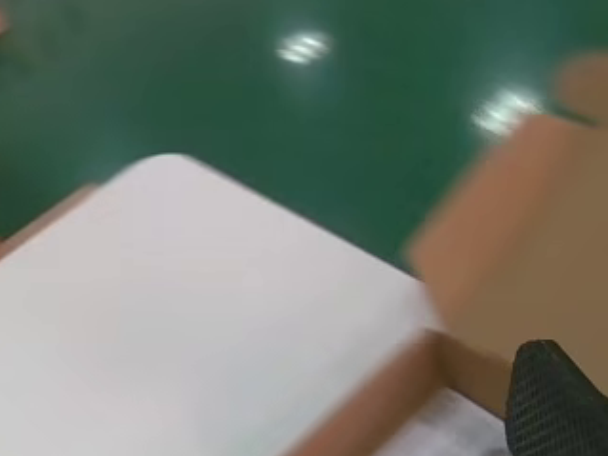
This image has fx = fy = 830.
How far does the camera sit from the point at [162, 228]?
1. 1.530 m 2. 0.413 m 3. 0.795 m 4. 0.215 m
3. 0.795 m

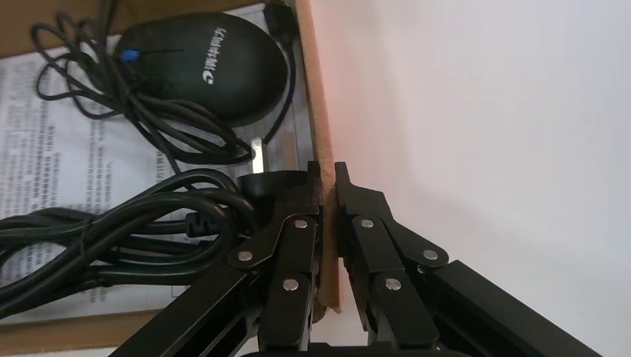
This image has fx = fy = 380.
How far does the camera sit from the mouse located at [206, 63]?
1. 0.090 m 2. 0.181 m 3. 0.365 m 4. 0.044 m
2. 0.181 m

